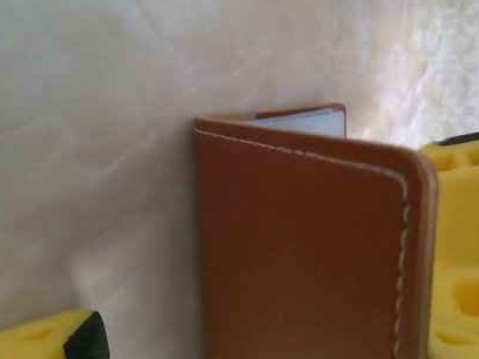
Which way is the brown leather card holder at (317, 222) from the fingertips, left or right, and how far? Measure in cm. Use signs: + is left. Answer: -1.3
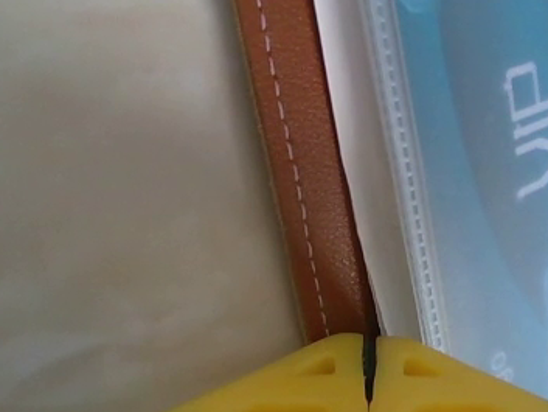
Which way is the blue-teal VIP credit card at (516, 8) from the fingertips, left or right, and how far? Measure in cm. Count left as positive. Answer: -2.1
